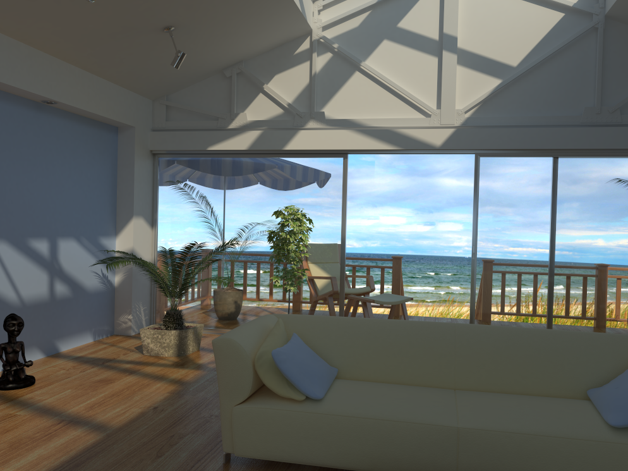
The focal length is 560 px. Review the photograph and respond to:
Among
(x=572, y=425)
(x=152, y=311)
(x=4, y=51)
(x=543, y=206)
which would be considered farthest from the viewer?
(x=152, y=311)

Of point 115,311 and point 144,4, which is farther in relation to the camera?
point 115,311

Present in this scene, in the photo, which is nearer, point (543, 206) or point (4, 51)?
point (4, 51)

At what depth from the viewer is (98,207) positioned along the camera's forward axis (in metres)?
5.64

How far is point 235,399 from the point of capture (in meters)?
2.79

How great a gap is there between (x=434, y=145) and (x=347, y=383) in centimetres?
314

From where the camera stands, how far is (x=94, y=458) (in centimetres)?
287

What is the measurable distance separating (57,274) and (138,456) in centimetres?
269

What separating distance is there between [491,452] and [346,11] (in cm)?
469

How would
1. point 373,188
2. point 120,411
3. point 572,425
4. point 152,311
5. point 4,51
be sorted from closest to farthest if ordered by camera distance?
1. point 572,425
2. point 120,411
3. point 4,51
4. point 152,311
5. point 373,188

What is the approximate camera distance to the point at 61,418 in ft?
11.2

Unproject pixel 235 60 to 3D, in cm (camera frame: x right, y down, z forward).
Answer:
(-82, -185, 593)

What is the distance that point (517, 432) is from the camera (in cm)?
248

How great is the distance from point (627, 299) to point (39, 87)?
18.0ft

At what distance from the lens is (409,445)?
2559mm

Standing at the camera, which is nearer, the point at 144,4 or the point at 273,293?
the point at 144,4

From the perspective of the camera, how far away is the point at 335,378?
3283 mm

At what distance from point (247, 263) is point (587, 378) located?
150 inches

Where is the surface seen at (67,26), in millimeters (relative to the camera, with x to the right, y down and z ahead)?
(-1876, -1590, 4273)

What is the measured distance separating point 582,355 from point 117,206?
4691 mm

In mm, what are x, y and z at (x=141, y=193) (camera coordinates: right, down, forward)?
(-1860, -450, 6064)

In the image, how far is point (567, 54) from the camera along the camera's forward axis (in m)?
5.34

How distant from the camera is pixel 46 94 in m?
4.56
